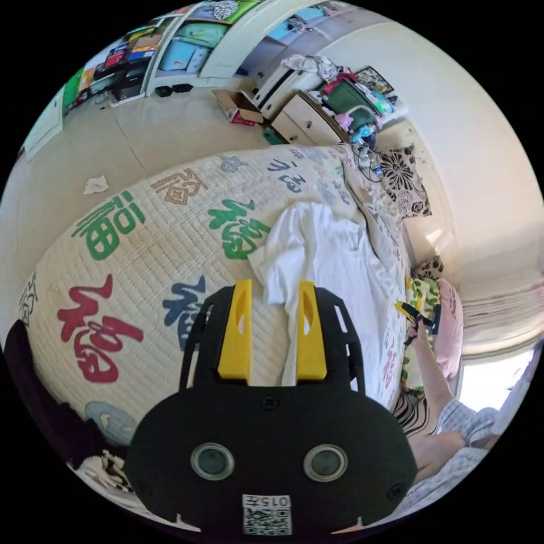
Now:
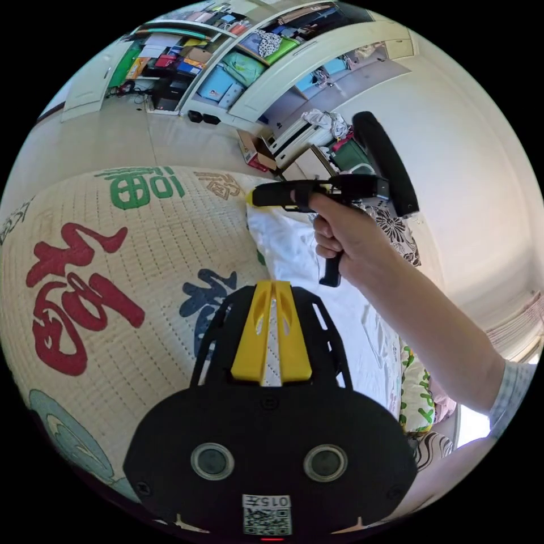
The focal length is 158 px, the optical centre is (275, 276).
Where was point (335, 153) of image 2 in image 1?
[327, 96]
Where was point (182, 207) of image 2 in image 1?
[146, 233]
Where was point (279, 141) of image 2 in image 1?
[262, 91]
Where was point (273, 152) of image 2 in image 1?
[257, 104]
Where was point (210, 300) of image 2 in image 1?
[185, 308]
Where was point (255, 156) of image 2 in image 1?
[238, 113]
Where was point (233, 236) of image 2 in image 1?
[197, 242]
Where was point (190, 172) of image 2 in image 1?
[147, 187]
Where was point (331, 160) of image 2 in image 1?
[323, 103]
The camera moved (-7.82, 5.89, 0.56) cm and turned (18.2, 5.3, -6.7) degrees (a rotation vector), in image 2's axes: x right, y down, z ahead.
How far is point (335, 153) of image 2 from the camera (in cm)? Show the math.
Match in image 1: (327, 96)
Lens distortion: too large to triangulate
Depth by eye ≈ 121.4 cm
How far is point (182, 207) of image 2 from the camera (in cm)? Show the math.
Match in image 1: (146, 233)
Lens distortion: too large to triangulate
Depth by eye ≈ 16.8 cm
